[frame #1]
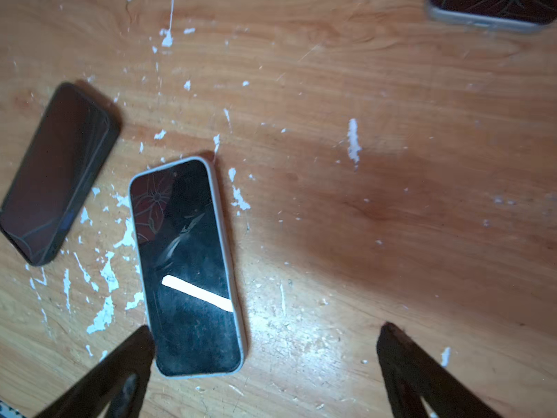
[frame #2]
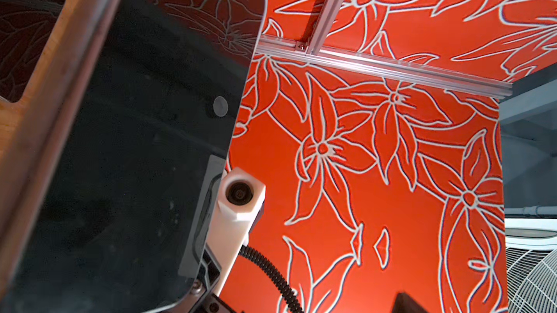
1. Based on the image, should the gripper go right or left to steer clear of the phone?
right
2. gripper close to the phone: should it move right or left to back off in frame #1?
right
